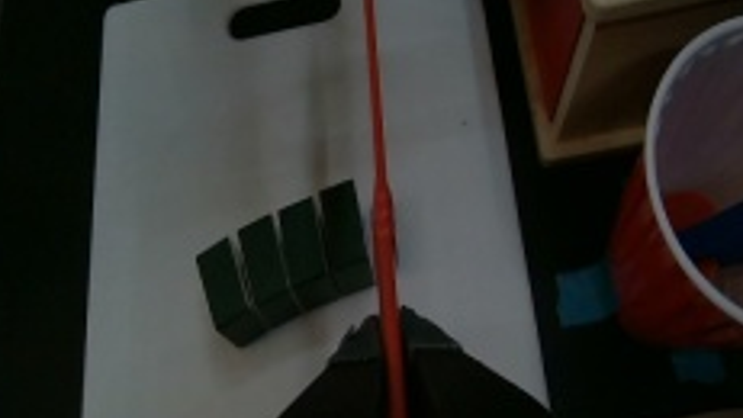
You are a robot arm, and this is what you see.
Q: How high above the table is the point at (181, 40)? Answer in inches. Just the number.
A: 0.0
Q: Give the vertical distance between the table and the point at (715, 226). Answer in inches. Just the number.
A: 2.3
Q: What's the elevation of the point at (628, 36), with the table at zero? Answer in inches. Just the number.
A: 3.3
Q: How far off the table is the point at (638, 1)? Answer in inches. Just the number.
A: 4.2
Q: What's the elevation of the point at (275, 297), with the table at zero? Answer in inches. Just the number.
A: 1.5
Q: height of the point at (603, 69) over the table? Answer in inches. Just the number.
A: 2.5
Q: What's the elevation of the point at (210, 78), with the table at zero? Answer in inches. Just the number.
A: 0.0
